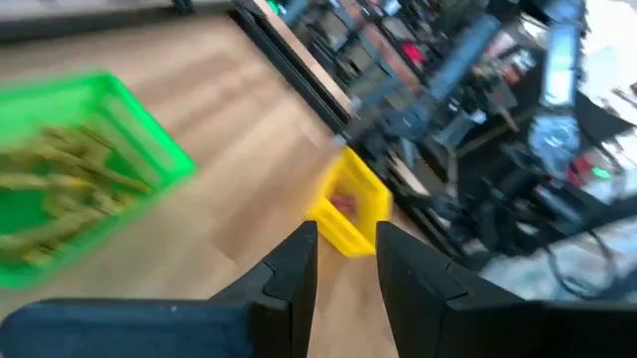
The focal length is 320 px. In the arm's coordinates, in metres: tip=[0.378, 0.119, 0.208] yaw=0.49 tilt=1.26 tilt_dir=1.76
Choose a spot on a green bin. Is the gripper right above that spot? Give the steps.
Green bin: pixel (90, 98)
Going straight down, the gripper lands: below the picture
Gap right in the picture ≈ -0.121 m
Gap up in the picture ≈ 0.178 m
Picture right, in the arm's axes = (cos(yaw), sin(yaw)) = (cos(0.49), sin(0.49)) = (0.882, 0.471)
Picture up, in the arm's axes = (-sin(yaw), cos(yaw)) = (-0.471, 0.882)
Move = gap right × picture right + gap up × picture up = -0.121 × (0.882, 0.471) + 0.178 × (-0.471, 0.882) = (-0.191, 0.100) m
New position = tip + move = (0.378, 0.119) + (-0.191, 0.100) = (0.187, 0.219) m
Length of the move = √((-0.191)² + 0.100²) = 0.216 m
Lined up (within 0.02 m)? 0.216 ≥ 0.02, so no
